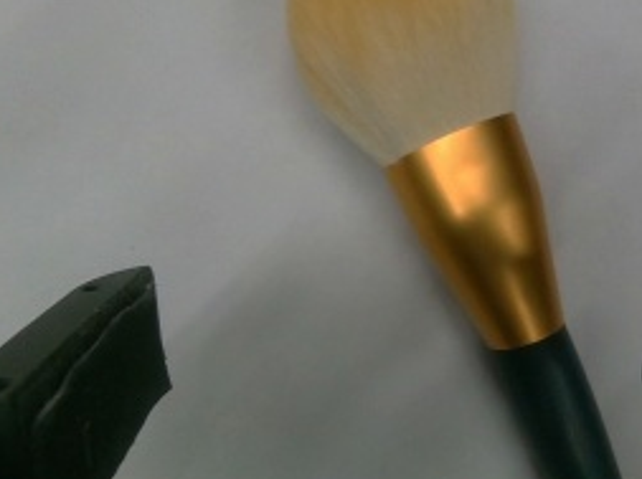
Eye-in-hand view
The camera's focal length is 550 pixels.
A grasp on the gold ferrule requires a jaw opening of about 2.3 cm.
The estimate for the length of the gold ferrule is 4.5 cm.
